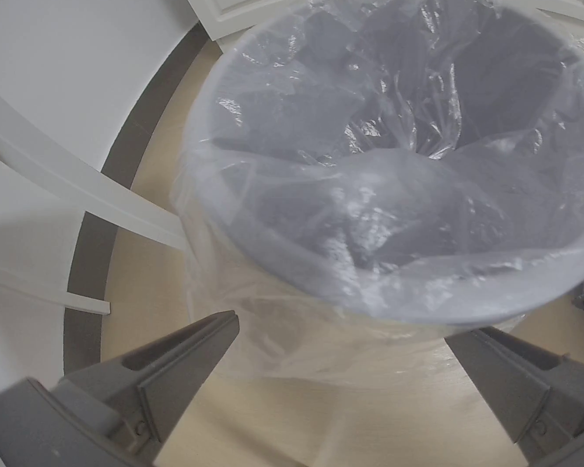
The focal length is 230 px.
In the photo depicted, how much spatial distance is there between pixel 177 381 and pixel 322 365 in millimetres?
242

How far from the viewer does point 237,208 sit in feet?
0.246

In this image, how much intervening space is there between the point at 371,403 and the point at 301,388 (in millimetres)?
87

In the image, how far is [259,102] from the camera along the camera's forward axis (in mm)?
123

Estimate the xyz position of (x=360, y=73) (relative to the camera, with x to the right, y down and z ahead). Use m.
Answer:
(0.051, -0.128, 0.148)

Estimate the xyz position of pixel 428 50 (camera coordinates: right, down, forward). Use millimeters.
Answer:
(103, -145, 122)

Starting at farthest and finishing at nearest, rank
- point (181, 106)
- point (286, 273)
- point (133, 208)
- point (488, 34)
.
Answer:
point (181, 106), point (133, 208), point (488, 34), point (286, 273)

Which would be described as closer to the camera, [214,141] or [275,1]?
[214,141]

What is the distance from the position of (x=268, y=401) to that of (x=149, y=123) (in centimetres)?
74.6

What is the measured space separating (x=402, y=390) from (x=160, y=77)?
3.189ft

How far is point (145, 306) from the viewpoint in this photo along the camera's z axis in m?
0.403

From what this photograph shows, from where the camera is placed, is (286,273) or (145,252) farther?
(145,252)

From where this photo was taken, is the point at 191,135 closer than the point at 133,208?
Yes

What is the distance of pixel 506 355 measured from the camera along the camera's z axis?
4.1 cm

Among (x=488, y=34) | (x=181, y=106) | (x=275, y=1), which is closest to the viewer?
(x=488, y=34)

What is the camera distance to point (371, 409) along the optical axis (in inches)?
8.95

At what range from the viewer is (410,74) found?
14.1 cm

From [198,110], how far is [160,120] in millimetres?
704

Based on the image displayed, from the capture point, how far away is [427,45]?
0.390ft

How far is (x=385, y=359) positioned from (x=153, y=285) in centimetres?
41.0

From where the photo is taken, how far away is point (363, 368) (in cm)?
24.6

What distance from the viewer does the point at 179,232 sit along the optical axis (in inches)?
9.85

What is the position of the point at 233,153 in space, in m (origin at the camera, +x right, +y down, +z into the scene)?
(-0.026, -0.034, 0.095)
